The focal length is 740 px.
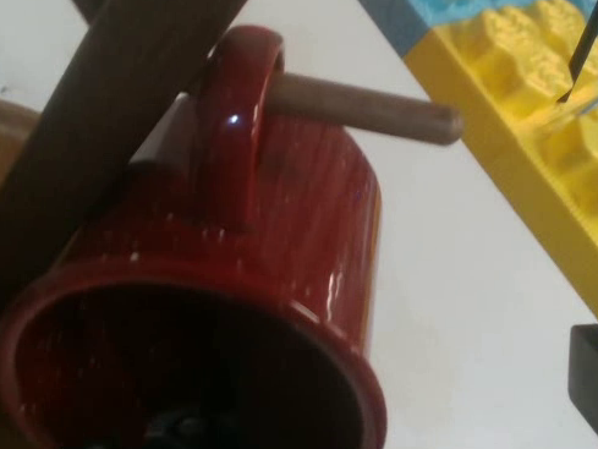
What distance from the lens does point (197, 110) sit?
0.16m

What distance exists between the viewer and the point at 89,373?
216mm

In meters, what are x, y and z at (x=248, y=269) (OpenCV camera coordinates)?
(-0.011, 0.010, 0.160)

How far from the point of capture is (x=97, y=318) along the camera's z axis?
223mm

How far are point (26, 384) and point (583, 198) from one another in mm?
781

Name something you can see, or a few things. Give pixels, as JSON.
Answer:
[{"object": "glossy red ceramic mug", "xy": [212, 305]}]

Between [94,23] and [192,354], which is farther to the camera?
[192,354]

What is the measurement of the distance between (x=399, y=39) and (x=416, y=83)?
0.41 meters

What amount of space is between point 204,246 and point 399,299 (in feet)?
0.77

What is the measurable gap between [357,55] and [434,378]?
24.6cm

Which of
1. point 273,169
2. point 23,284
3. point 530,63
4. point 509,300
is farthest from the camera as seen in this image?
point 530,63

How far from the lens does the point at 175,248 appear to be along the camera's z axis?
0.525ft

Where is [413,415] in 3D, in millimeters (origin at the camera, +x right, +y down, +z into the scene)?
(53, 88, 344)

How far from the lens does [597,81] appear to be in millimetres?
1107

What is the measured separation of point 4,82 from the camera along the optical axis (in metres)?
0.32

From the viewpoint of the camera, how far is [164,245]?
0.528 feet

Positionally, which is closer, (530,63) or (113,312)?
(113,312)

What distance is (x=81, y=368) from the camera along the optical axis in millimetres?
214
